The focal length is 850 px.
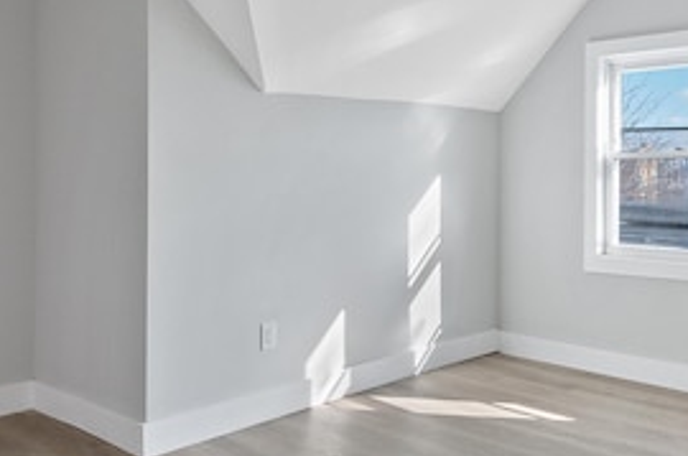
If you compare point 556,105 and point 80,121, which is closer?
point 80,121

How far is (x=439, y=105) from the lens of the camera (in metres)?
5.06

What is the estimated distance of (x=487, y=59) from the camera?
4.86 m

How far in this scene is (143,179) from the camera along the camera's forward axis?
3.82m

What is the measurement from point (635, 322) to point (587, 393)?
53 centimetres

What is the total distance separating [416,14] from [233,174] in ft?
3.91

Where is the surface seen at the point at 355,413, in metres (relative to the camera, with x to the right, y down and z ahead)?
(0.07, 0.92, 4.34)

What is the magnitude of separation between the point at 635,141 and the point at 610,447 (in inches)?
75.2

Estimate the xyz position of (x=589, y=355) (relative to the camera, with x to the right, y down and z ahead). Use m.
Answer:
(1.46, 0.75, 4.95)

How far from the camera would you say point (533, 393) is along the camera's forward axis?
4.56m

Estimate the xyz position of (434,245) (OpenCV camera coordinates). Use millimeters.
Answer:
(553, 104, 5102)

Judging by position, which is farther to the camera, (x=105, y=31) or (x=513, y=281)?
(x=513, y=281)

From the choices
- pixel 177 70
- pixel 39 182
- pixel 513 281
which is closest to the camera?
pixel 177 70

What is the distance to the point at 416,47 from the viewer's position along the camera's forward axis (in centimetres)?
444

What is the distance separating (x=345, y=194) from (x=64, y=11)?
1.64 m

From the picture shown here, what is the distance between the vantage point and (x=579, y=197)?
4983 millimetres

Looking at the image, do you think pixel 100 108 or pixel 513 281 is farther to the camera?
pixel 513 281

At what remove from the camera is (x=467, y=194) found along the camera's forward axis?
527 cm

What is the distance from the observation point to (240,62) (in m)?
4.06

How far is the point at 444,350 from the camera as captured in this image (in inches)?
205

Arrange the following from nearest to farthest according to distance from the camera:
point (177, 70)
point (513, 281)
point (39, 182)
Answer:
point (177, 70) → point (39, 182) → point (513, 281)

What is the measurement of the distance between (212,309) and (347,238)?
0.89m

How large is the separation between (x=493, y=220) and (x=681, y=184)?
1.28 m
